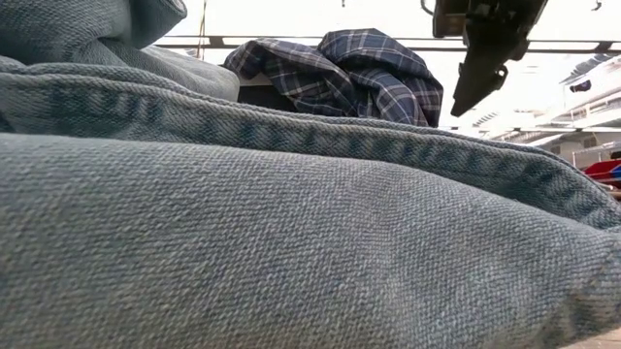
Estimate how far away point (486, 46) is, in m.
0.338
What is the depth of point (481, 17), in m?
0.355
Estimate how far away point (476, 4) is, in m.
0.316
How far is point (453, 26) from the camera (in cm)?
39.5
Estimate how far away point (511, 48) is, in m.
0.319
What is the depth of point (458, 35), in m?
0.409
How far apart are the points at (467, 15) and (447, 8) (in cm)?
2.4
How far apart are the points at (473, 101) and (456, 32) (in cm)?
9.3
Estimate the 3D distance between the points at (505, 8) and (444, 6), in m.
0.094
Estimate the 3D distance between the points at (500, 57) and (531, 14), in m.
0.049
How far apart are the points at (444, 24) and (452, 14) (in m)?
0.024
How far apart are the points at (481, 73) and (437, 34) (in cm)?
11.3
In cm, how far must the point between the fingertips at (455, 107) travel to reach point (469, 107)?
3.2
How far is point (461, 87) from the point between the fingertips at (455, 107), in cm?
3.4
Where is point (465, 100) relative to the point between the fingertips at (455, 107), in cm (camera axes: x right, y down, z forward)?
2.2, -1.3, 2.2
